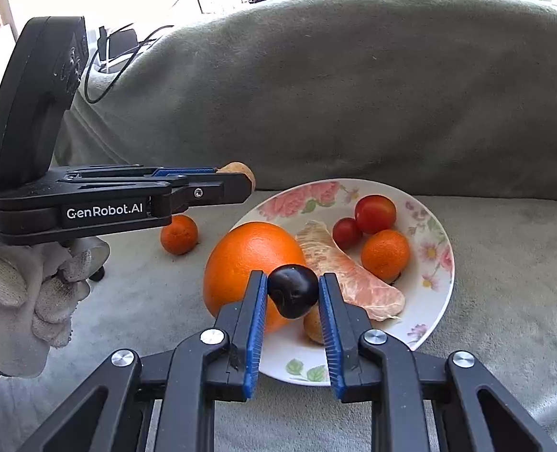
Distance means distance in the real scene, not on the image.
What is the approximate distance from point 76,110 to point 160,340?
0.382 metres

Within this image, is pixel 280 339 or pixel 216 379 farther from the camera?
pixel 280 339

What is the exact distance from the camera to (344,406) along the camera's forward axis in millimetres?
154

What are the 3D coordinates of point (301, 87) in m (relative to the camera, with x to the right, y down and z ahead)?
(0.019, -0.118, 0.230)

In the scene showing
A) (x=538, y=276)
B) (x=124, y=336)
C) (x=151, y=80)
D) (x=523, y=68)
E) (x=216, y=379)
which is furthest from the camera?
(x=151, y=80)

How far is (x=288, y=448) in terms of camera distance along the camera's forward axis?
0.465 feet

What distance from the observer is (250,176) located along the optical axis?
195 millimetres

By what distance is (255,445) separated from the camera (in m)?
0.147

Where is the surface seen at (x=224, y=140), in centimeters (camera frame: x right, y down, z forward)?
(-5.6, -8.7, 29.1)

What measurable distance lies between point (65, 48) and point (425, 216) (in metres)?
0.251

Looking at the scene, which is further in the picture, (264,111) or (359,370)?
(264,111)

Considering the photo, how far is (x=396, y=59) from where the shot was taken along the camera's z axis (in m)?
0.184

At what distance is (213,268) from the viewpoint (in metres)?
0.168

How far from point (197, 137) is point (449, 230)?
26.5 centimetres

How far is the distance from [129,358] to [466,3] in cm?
26.6

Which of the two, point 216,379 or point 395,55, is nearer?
point 216,379

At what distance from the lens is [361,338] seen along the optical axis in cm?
7.8

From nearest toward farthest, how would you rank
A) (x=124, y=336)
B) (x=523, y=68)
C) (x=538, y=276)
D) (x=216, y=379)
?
(x=216, y=379)
(x=523, y=68)
(x=538, y=276)
(x=124, y=336)

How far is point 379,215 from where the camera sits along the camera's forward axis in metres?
0.211

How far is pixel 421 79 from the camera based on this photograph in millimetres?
187

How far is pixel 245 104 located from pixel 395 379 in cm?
24.9

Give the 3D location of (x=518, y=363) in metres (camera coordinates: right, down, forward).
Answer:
(0.157, 0.095, 0.130)

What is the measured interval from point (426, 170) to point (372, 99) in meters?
0.086
